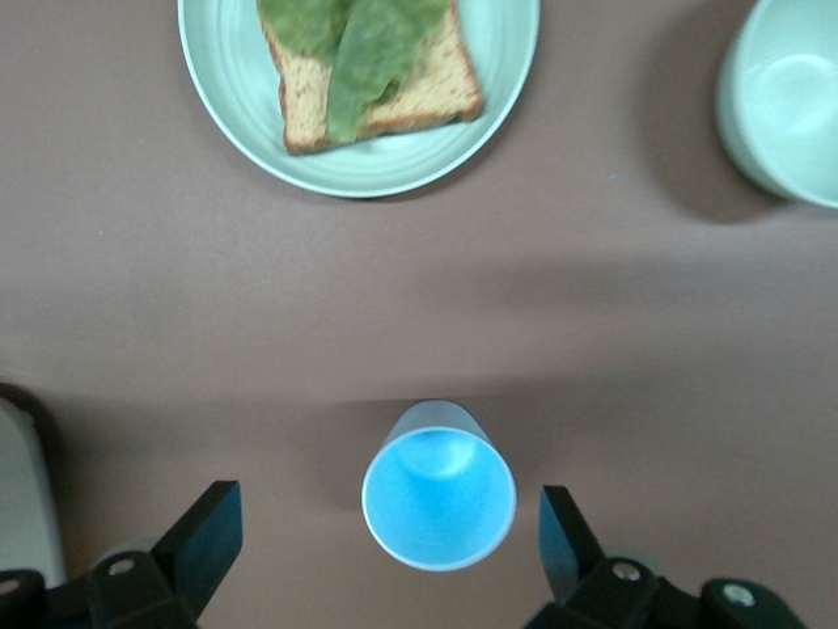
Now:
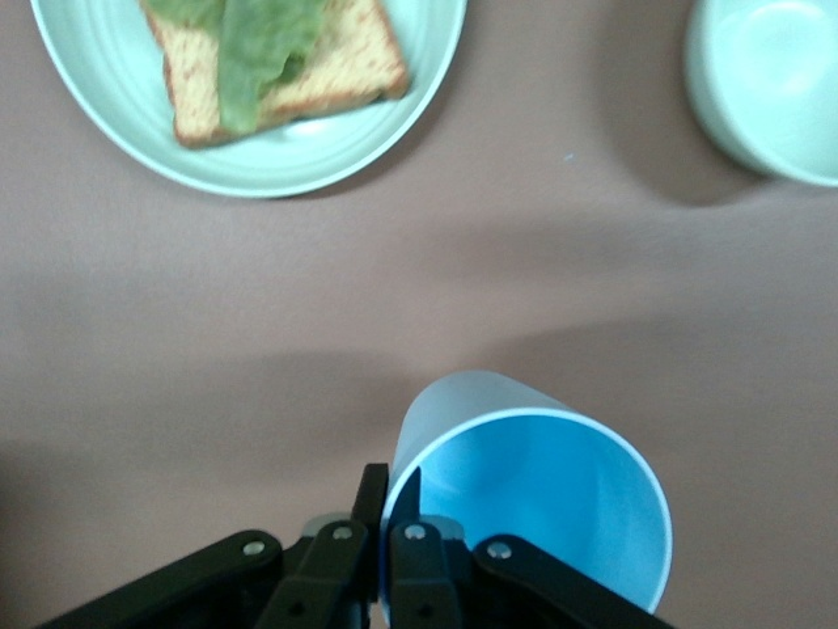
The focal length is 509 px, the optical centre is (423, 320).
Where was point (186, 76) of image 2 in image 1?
[298, 95]
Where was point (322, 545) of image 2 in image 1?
on the gripper
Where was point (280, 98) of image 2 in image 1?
[375, 116]
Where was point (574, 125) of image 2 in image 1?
[618, 149]
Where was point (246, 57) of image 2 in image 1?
[354, 81]
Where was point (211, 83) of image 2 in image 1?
[318, 101]
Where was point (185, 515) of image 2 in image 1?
[256, 476]
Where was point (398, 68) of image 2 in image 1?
[475, 96]
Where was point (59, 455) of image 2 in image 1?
[152, 415]
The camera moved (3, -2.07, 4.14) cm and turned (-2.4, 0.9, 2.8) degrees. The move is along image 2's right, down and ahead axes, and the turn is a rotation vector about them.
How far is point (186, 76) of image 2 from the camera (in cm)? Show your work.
Match in image 1: (298, 95)
Lens distortion: small
Corrected for the turn = (298, 95) rotated by (2.4, -0.9, -2.8) degrees = (275, 75)
Shift in x = 275 - 186 = 89 px
Pixels from centre = 275 - 423 = -148 px
Depth = (focal length * move right - pixels from centre * move ahead) / shift = (509 * 3 - (-148) * 4.14) / 89 = (1527 - (-612.72)) / 89 = 2139.72 / 89 = 24.0 cm
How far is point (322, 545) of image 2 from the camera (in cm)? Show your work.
Match in image 1: it moves with the camera, so can't triangulate
Estimated depth ~ 11.2 cm
